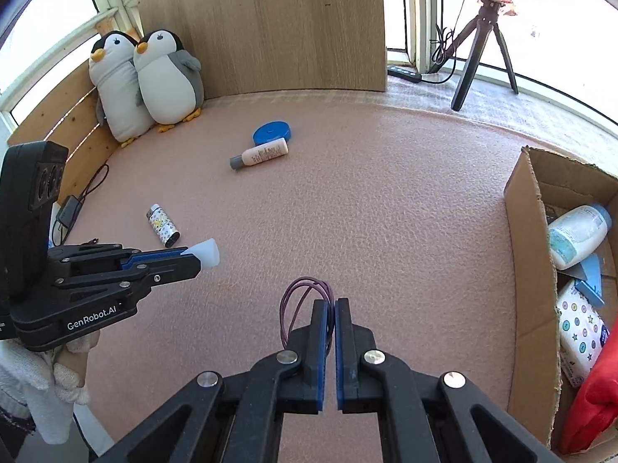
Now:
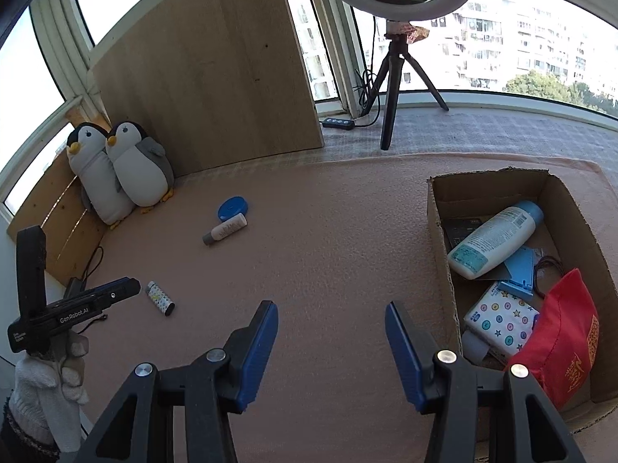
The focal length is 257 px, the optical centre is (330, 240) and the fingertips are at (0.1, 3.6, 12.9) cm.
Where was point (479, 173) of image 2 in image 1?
[568, 159]
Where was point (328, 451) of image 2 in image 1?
[358, 453]
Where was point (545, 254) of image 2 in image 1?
[606, 266]
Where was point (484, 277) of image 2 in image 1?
[567, 271]
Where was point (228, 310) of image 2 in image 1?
[251, 250]
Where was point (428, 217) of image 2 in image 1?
[507, 190]
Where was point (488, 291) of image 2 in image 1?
[567, 288]
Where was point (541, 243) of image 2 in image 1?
[604, 254]
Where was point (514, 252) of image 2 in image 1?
[590, 253]
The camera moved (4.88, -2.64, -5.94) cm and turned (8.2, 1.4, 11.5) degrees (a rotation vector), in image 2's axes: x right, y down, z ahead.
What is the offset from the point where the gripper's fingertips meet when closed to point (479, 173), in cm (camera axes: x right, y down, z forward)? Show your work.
In image 1: (568, 159)
Lens distortion: too large to triangulate
Depth: about 23.2 cm
Right of the camera: about 15.8 cm
Down from the camera: about -7.2 cm
Offset = (right, down, depth) - fingertips = (15.8, -7.2, 23.2) - (0.1, 3.6, 12.9) = (15.7, -10.8, 10.3) cm
Between the fingers? no
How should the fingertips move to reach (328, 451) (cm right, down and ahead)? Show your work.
In image 1: (358, 453)
Lens distortion: too large to triangulate
Depth: about 17.0 cm
Right of the camera: about -0.2 cm
Down from the camera: about 18.7 cm
Offset = (right, down, depth) - fingertips = (-0.2, 18.7, 17.0) - (0.1, 3.6, 12.9) = (-0.3, 15.1, 4.1) cm
Between the fingers? no
